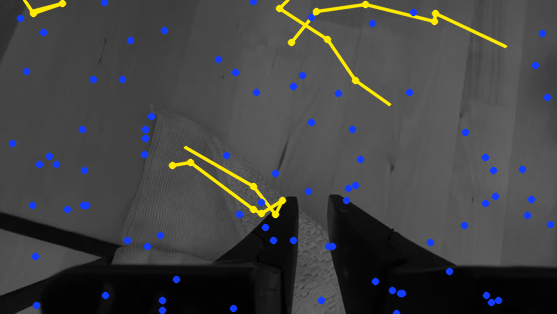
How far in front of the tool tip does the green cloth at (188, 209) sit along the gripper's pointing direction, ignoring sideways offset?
9.0 centimeters
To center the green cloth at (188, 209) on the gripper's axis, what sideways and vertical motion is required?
8.0 centimeters to the left / 5.2 centimeters down
